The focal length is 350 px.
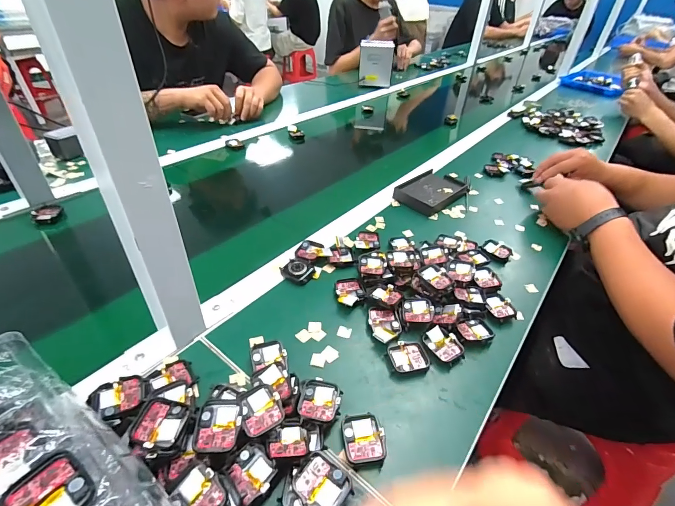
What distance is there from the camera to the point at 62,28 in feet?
0.692

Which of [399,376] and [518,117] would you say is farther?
[518,117]

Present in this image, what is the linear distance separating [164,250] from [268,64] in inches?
42.55

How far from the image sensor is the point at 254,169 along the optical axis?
1.313 m

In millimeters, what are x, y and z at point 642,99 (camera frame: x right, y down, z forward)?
(1014, -510, 1168)

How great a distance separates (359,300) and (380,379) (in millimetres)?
113

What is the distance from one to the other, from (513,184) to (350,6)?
1.291 m

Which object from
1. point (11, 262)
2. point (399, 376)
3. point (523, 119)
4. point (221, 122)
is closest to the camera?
point (399, 376)

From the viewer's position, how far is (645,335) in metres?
0.463

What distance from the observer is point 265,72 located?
114.6cm

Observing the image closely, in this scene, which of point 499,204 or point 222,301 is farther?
point 499,204

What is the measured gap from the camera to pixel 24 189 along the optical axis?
1.924 feet

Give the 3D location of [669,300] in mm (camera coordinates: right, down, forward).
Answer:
(413, 59, 438)

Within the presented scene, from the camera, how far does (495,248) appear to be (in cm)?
57.8

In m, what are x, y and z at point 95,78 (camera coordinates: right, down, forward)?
(-0.161, -0.116, 0.234)

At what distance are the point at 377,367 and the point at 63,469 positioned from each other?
0.279m

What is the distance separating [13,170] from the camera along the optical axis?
0.567m

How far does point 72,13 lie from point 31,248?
576mm

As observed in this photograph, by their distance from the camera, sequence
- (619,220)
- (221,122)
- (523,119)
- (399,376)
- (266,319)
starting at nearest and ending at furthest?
(399,376) → (266,319) → (619,220) → (221,122) → (523,119)

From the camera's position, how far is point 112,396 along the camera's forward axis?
1.098 feet

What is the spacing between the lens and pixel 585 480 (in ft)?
3.239

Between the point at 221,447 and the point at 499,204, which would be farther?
the point at 499,204

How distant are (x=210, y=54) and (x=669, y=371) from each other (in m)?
1.260
